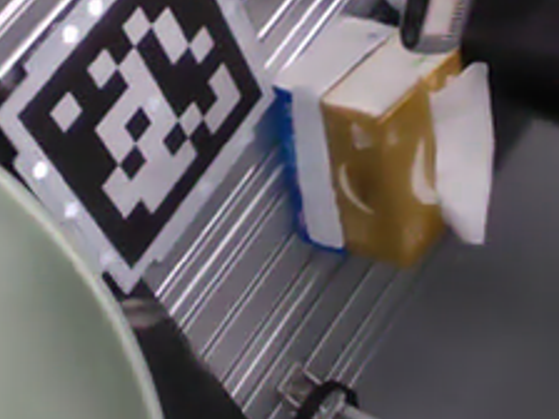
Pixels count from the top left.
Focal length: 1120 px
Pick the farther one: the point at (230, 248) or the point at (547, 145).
The point at (547, 145)
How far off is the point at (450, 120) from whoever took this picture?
29.4 inches
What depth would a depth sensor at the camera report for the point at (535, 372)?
44.8 inches
